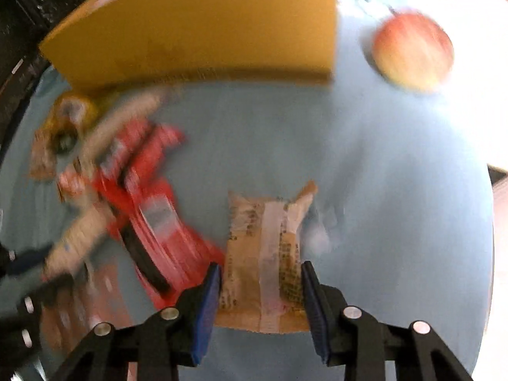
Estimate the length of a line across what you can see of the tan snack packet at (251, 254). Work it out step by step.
True span ≈ 3.9 cm
Edge pixels: (225, 253), (300, 258)
Span in pixels = √((300 − 225)² + (258 − 253)²) = 75 px
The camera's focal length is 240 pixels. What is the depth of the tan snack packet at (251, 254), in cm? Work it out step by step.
Depth = focal length × true span / span in pixels = 240 × 3.9 / 75 = 12.5 cm
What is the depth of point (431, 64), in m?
0.127
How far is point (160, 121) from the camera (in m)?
0.200
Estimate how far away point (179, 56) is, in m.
0.172
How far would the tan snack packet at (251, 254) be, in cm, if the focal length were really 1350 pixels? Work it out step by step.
Depth = focal length × true span / span in pixels = 1350 × 3.9 / 75 = 70.2 cm
